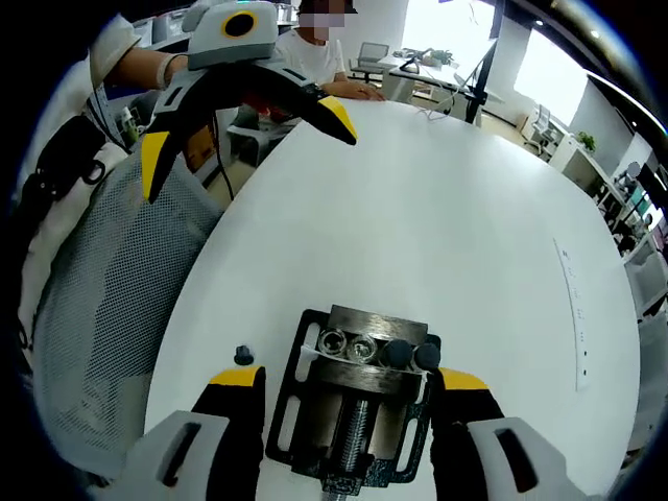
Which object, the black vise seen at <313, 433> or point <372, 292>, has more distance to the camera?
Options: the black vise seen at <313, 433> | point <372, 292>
point <372, 292>
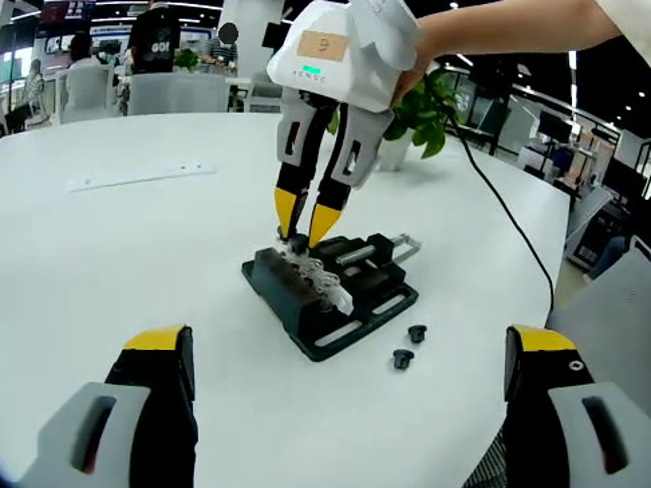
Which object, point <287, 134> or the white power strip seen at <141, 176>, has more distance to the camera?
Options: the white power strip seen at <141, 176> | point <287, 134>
the white power strip seen at <141, 176>
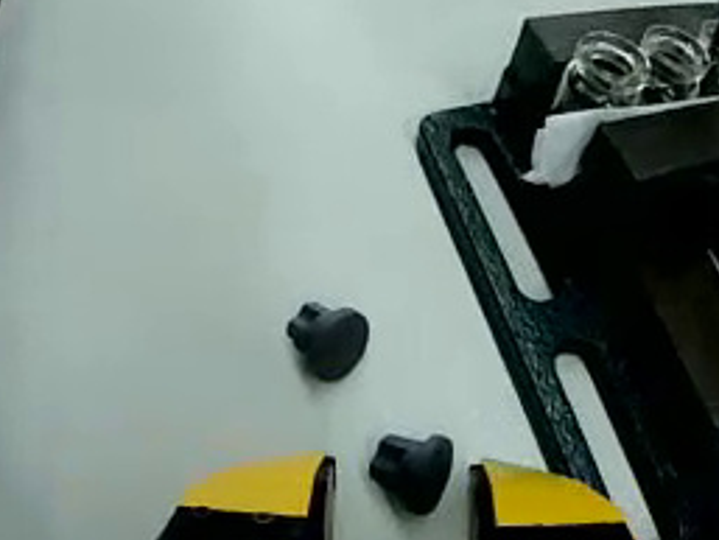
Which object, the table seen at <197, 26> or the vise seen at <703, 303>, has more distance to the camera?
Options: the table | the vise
the table
